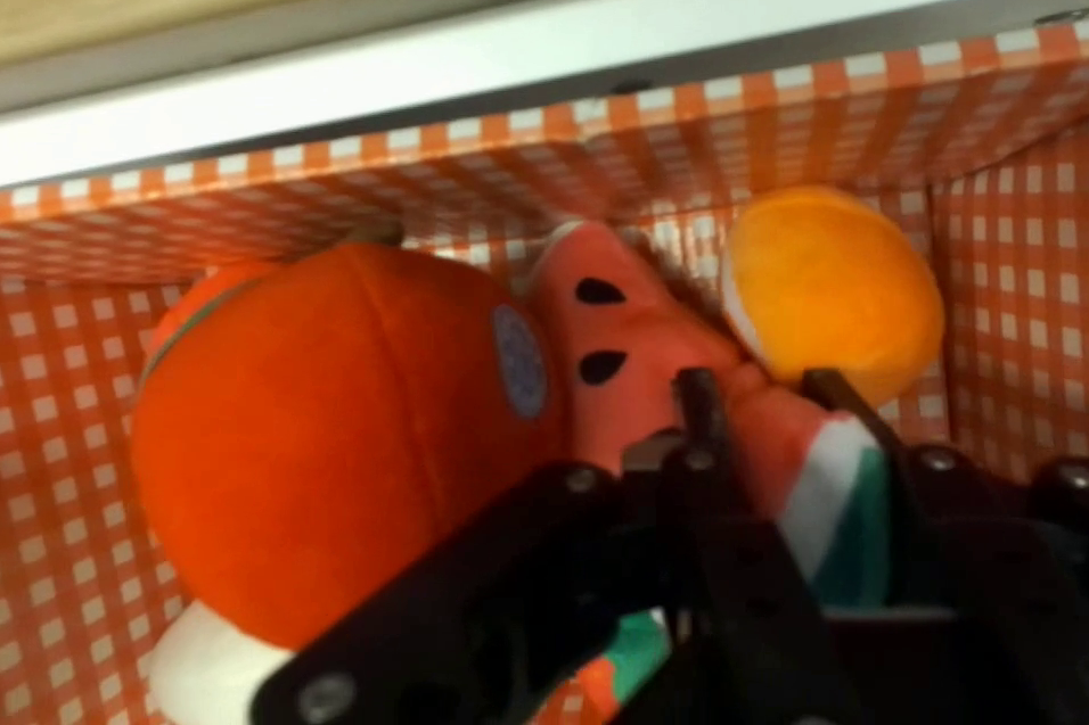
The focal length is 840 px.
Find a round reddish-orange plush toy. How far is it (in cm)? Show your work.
Position in the image: (832, 296)
Endpoints: (748, 205), (911, 384)
Apparent size = √((911 - 748)² + (384 - 205)²) = 242 px
Physical size ≈ 5.2 cm
Distance from the camera = focal length × physical size / apparent size = 840 × 5.2 / 242 = 18.0 cm
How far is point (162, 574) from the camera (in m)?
0.230
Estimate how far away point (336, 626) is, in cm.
9.2
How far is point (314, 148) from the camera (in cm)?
14.1
